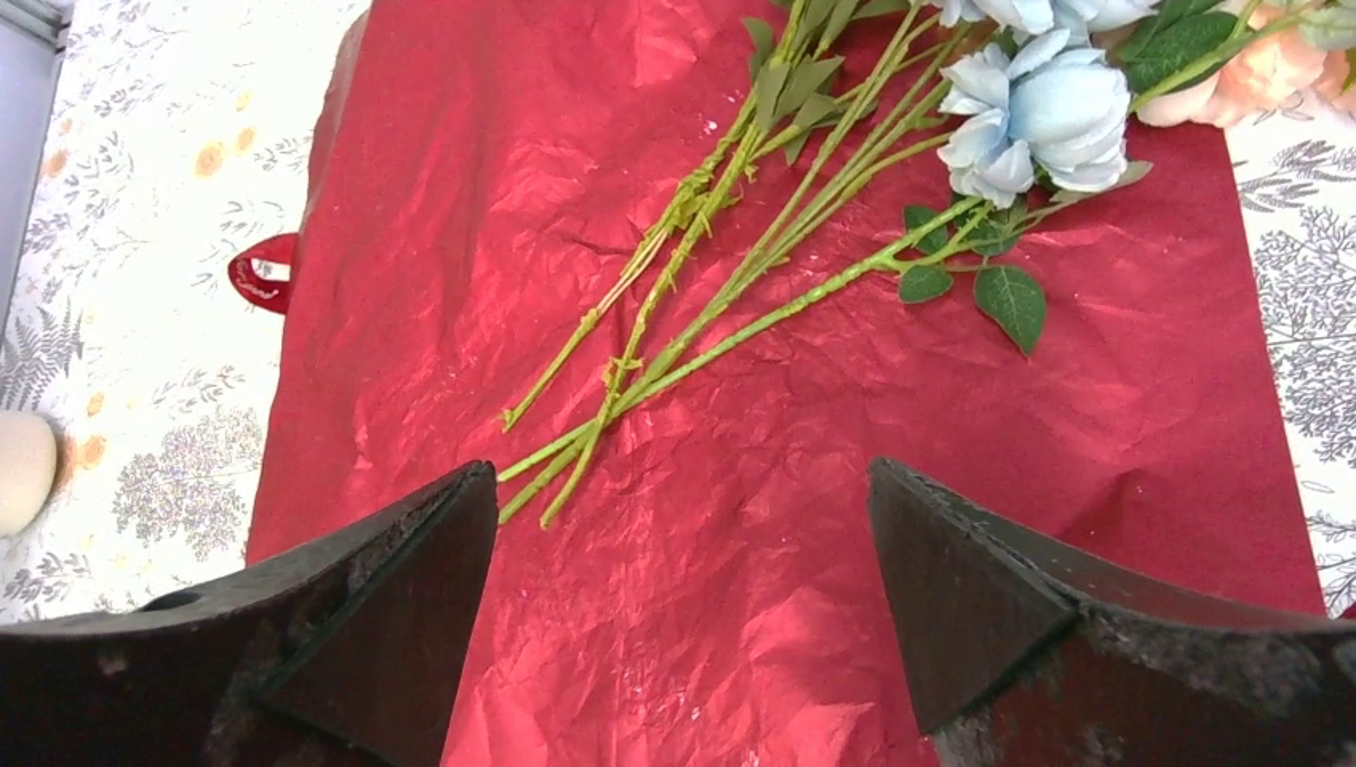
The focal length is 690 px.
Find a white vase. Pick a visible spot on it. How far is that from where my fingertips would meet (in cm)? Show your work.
Where the fingertips would meet: pixel (680, 476), depth ≈ 14.9 cm
White vase: pixel (26, 432), depth ≈ 51.7 cm
Forward = object depth - fingertip depth = 51.7 - 14.9 = 36.8 cm
Right of the fingertips ≈ -49.7 cm
Down from the fingertips ≈ 1.3 cm
Straight-line distance = √(forward² + right² + down²) = √(36.8² + (-49.7)² + 1.3²) = 61.9 cm
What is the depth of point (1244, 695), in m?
0.050
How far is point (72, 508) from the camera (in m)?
0.515
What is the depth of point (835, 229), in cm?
32.9
